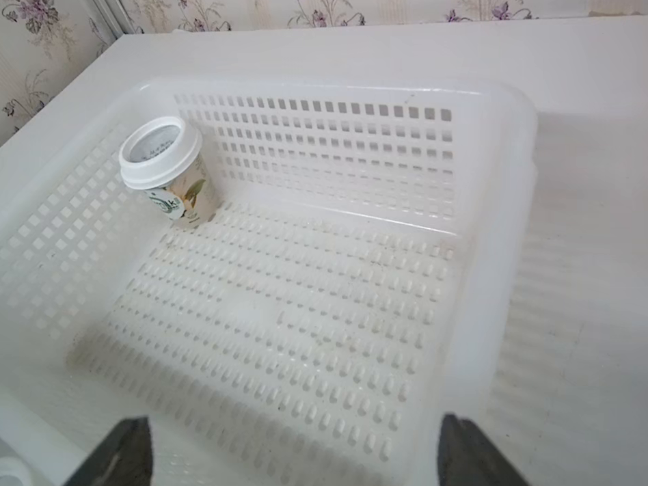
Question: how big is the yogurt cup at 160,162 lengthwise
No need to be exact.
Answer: 10 cm

